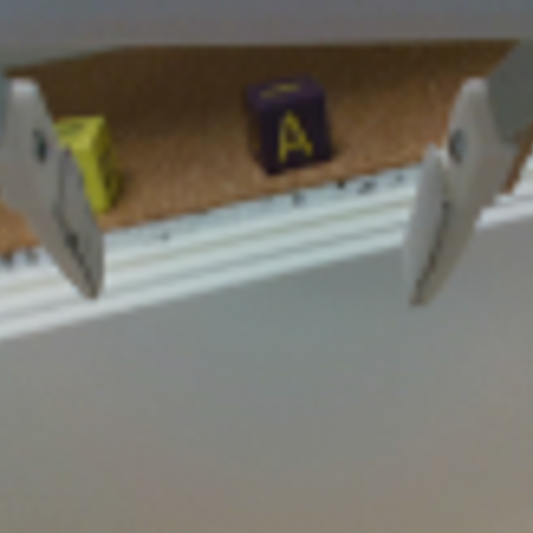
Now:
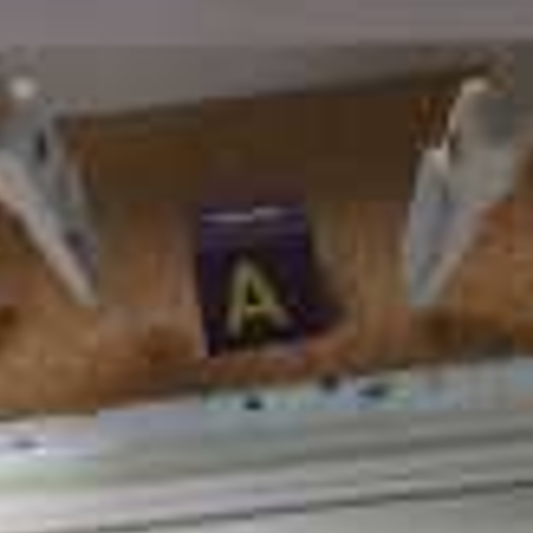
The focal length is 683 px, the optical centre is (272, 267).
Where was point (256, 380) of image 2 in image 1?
[299, 184]
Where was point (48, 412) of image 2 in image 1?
[181, 212]
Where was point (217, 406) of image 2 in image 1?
[278, 202]
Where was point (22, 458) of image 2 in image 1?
[168, 240]
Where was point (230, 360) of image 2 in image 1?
[280, 178]
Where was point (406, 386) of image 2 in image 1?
[384, 181]
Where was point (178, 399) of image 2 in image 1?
[256, 198]
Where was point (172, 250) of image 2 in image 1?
[213, 131]
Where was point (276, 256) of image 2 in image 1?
[305, 110]
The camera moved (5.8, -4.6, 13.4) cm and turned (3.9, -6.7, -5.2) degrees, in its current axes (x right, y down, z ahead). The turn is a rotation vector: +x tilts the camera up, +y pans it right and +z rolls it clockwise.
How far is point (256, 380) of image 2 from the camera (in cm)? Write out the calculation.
Same point in image 1: (299, 184)
Lens distortion: small
With the camera's turn undone = (299, 184) rotated by (-3.9, 6.7, 5.2) degrees = (385, 237)
Shift in y = 237 − 380 = -143 px
Pixels from centre = 237 − 267 = -30 px
Depth = (focal length × move down − pixels from centre × move ahead) ÷ shift = (683 × (-4.6) − (-30) × 13.4) ÷ (-143) = (-3141.8 − (-402)) ÷ (-143) = -2739.8 ÷ (-143) = 19.2 cm
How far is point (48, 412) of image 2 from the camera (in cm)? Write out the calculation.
Same point in image 1: (181, 212)
Lens distortion: small
With the camera's turn undone = (181, 212) rotated by (-3.9, 6.7, 5.2) degrees = (265, 255)
Shift in x = 265 − 48 = 217 px
Pixels from centre = 265 − 272 = -7 px
Depth = (focal length × move right − pixels from centre × move ahead) ÷ shift = (683 × 5.8 − (-7) × 13.4) ÷ 217 = (3961.4 − (-93.8)) ÷ 217 = 4055.2 ÷ 217 = 18.7 cm
